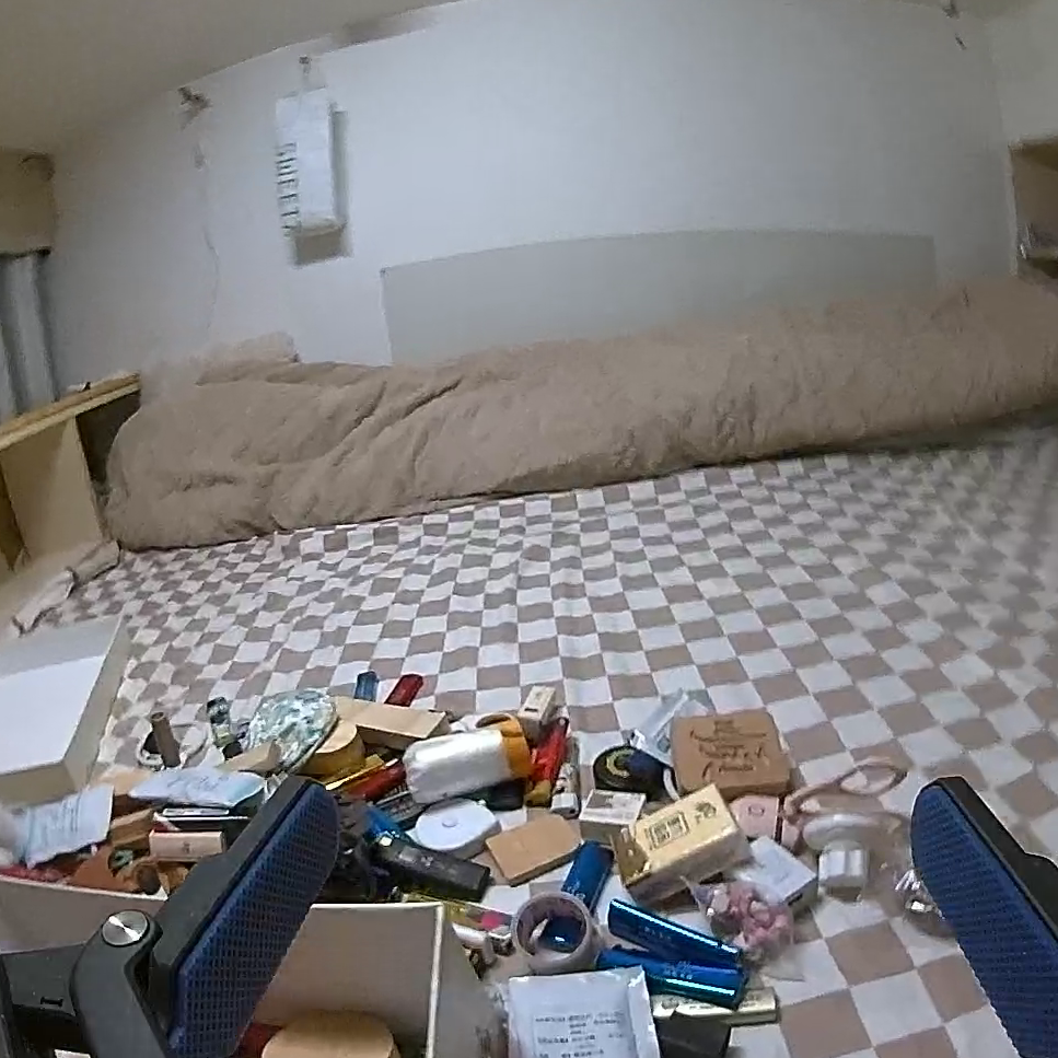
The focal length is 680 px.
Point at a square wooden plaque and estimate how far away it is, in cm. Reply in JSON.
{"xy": [728, 756], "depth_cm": 44.2}
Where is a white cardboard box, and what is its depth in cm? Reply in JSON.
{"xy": [361, 931], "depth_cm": 24.0}
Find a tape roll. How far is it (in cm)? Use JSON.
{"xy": [558, 926], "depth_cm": 34.6}
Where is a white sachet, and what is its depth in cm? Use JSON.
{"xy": [585, 1051], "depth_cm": 25.0}
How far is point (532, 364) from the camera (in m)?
1.121
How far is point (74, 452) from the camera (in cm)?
90.9
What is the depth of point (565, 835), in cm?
41.7
